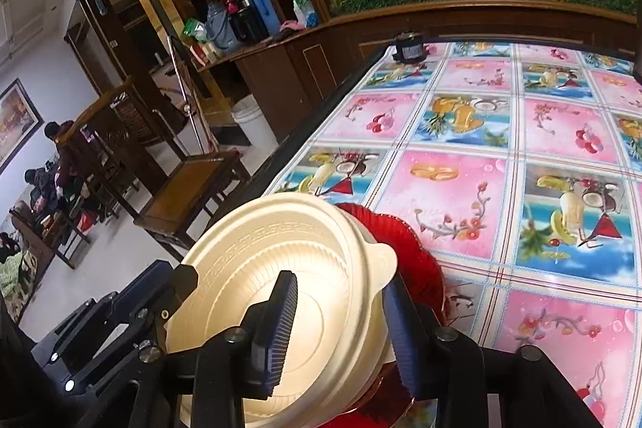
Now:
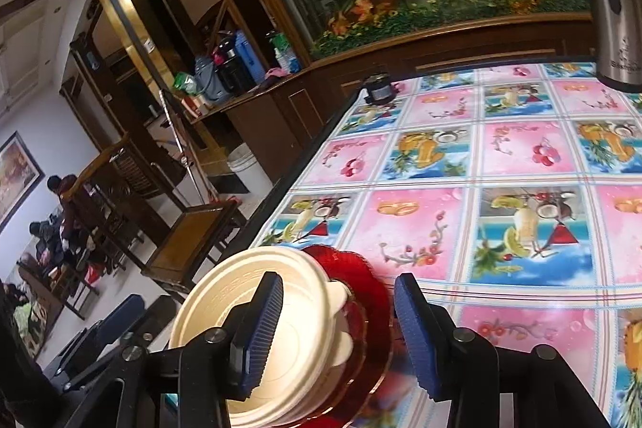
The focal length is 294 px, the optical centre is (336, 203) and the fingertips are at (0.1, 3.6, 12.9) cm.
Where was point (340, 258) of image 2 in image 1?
[377, 220]
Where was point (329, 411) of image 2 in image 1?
[360, 408]
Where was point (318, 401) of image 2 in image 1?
[352, 399]
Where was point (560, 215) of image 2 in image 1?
[605, 206]
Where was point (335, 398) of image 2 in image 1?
[369, 392]
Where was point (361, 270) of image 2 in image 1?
[402, 238]
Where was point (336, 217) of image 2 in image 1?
[362, 175]
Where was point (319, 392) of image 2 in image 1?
[353, 385]
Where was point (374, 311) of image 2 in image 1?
[418, 290]
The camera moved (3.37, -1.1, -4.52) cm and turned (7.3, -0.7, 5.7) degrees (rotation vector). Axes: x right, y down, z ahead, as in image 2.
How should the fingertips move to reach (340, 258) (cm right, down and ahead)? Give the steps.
Same point in image 1: (377, 220)
Lens distortion: small
With the camera's turn undone = (377, 220) rotated by (-7.3, 0.7, -5.7) degrees = (385, 254)
Disparity in x = 385 - 340 = 45 px
Pixels from centre = 385 - 336 = 49 px
Depth = (focal length · move right - pixels from centre · move ahead) / disparity = (294 · 3.37 - 49 · (-4.52)) / 45 = (990.78 - (-221.48)) / 45 = 1212.26 / 45 = 26.9 cm
Right of the camera = (x - centre x) · depth / focal length = (340 - 336) · 26.9 / 294 = 0.4 cm
Down from the camera = (y - centre y) · depth / focal length = (258 - 203) · 26.9 / 294 = 5.0 cm
From the fingertips = (right, down, depth) - fingertips = (0.4, 5.0, 26.9) - (0.1, 3.6, 12.9) = (0.3, 1.4, 14.0) cm
If I closed now, would that point be between the fingertips? no
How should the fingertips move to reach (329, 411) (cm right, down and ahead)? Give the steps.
Same point in image 1: (360, 408)
Lens distortion: too large to triangulate
Depth by eye ≈ 17.3 cm
Right of the camera ≈ -0.5 cm
Down from the camera ≈ 15.0 cm
From the fingertips = (right, down, depth) - fingertips = (-0.5, 15.0, 17.3) - (0.1, 3.6, 12.9) = (-0.6, 11.4, 4.4) cm
If I closed now, would that point be between the fingertips? no
